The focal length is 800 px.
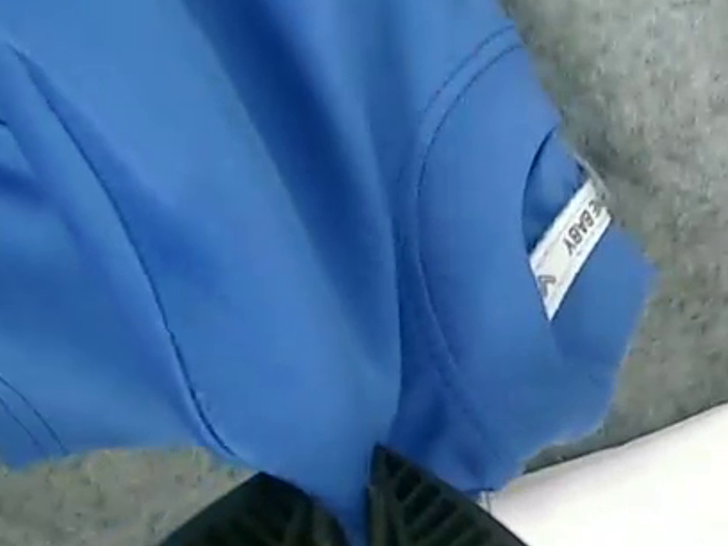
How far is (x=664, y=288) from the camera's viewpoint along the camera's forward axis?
24.7cm

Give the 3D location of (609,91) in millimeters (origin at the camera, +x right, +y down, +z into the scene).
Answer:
(69, -51, 228)

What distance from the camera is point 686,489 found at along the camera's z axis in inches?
10.01

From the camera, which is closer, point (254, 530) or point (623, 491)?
point (254, 530)

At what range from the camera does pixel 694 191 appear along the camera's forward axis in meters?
0.238

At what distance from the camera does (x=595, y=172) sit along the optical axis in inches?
9.25

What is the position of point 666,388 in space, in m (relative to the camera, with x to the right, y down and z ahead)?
(0.100, 0.038, 0.258)

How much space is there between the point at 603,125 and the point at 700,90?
2.9cm

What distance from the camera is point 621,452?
254 millimetres

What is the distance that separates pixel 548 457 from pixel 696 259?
79mm

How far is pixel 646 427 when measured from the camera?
26.1cm

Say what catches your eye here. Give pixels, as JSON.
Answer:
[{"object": "collar", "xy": [423, 191]}]

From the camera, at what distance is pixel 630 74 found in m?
0.227

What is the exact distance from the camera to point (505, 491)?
9.91 inches

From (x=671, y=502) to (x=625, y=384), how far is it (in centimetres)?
4.2

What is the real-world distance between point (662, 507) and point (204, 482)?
15.0cm
